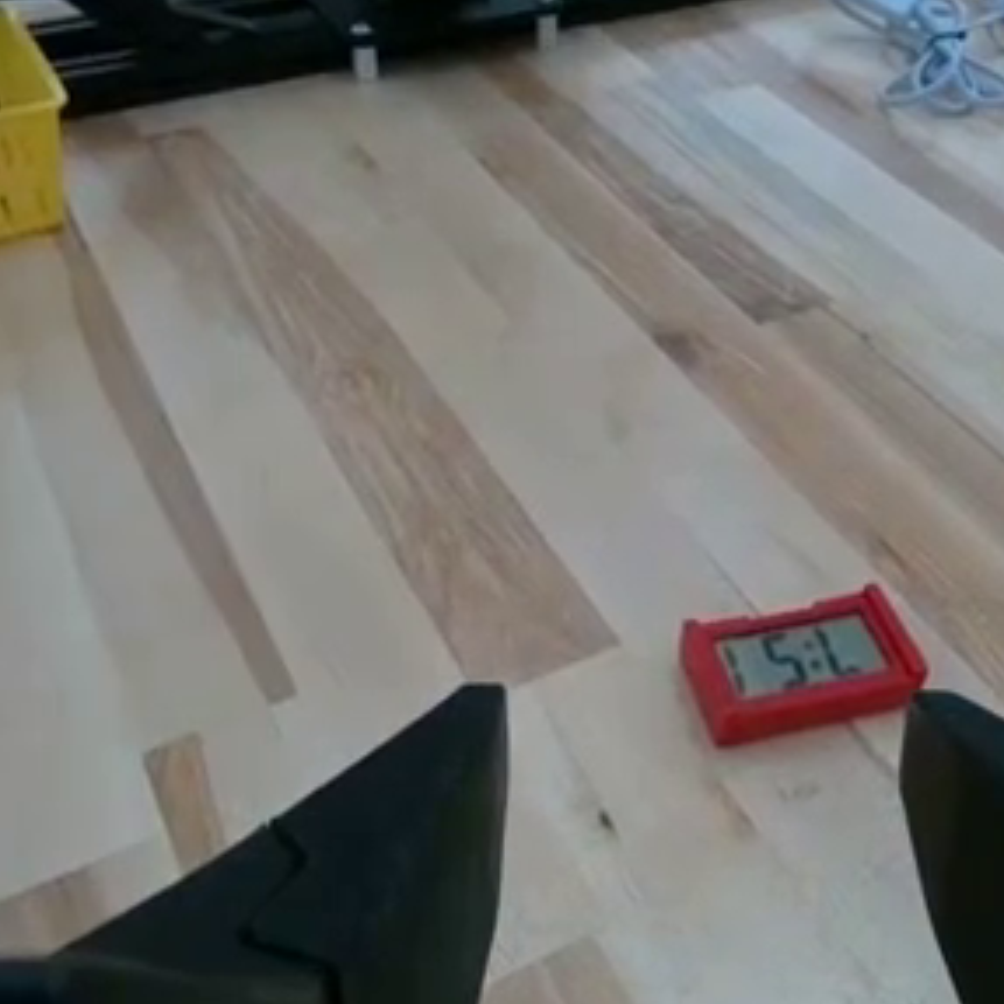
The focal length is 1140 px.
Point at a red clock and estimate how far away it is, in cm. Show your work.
Pixel: (806, 669)
Edges: (691, 687), (911, 644)
Size in the image = sqrt((911 - 691)^2 + (687 - 644)^2) = 224 px
Real size ≈ 6.4 cm
Distance from the camera = focal length * real size / size in the image = 1140 * 6.4 / 224 = 32.6 cm
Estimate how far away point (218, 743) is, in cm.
30.2
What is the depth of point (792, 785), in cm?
30.1
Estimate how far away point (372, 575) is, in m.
0.346
